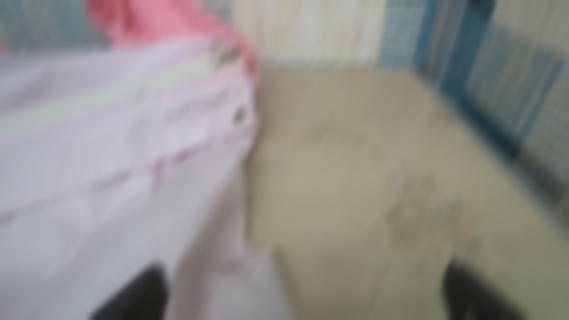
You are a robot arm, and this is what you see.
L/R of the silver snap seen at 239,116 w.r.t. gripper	Left
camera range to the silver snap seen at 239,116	27 cm
